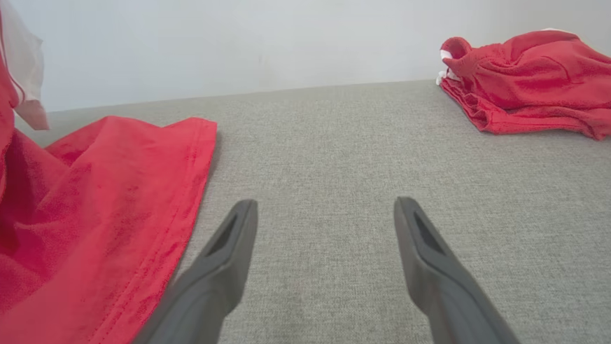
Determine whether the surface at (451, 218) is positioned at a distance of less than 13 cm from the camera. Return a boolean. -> false
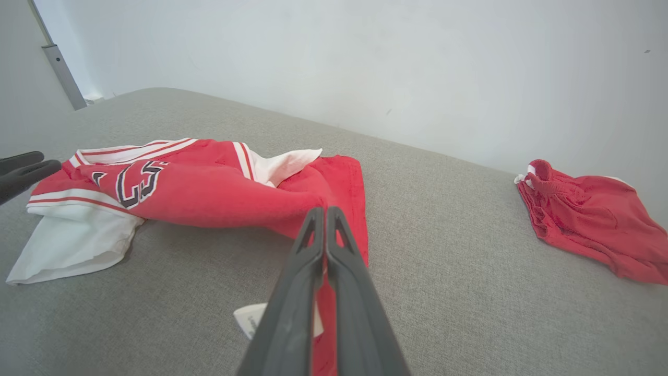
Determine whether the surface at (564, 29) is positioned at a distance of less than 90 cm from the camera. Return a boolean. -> true
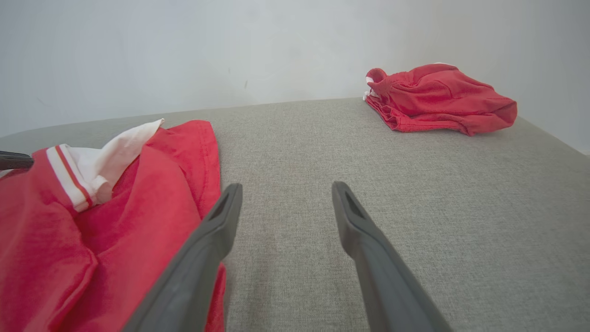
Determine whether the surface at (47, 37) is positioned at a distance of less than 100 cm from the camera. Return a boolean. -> true
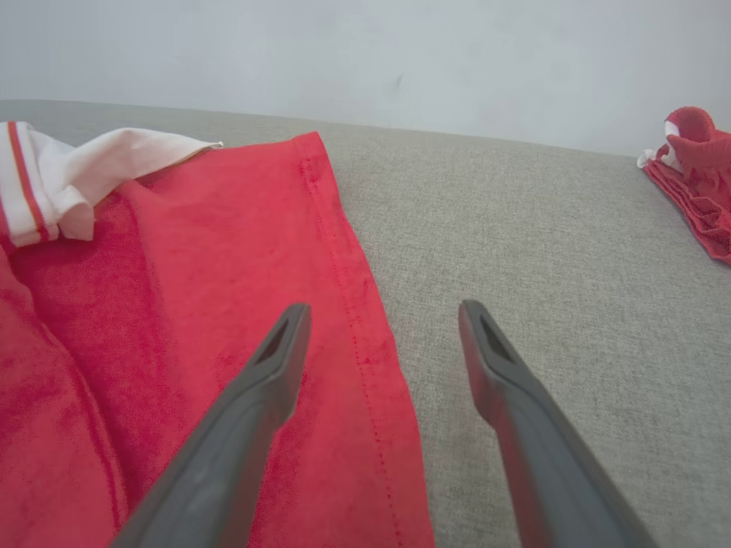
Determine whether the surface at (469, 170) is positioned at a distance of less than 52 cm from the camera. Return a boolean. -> true
